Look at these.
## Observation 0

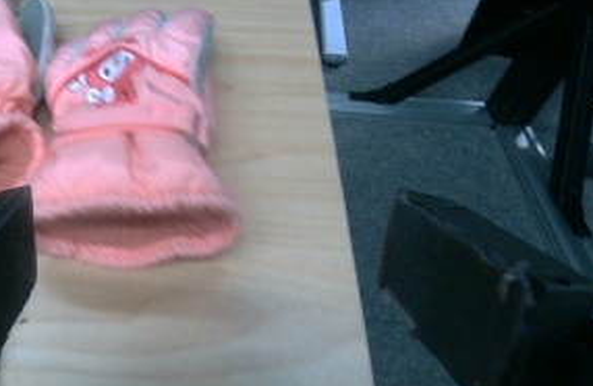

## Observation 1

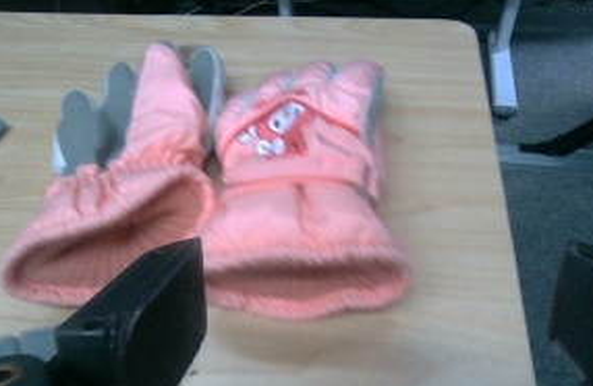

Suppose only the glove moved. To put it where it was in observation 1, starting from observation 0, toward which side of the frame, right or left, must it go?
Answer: right
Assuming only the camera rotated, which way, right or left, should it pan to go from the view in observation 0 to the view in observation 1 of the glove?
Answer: left
